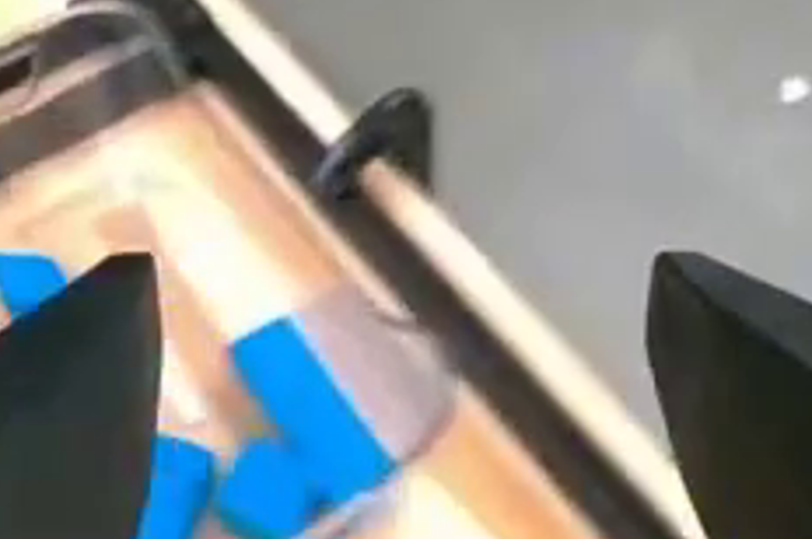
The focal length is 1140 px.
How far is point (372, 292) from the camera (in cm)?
53.0
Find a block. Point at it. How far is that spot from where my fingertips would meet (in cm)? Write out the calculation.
Where the fingertips would meet: at (425, 298), depth ≈ 10.9 cm
Block: at (316, 421), depth ≈ 46.4 cm
Forward = object depth − fingertip depth = 46.4 − 10.9 = 35.5 cm
Right of the fingertips ≈ -1.0 cm
Down from the fingertips ≈ 11.1 cm
Distance = √(forward² + right² + down²) = √(35.5² + (-1.0)² + 11.1²) = 37.2 cm
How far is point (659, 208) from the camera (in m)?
1.66
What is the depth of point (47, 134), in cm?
59.4
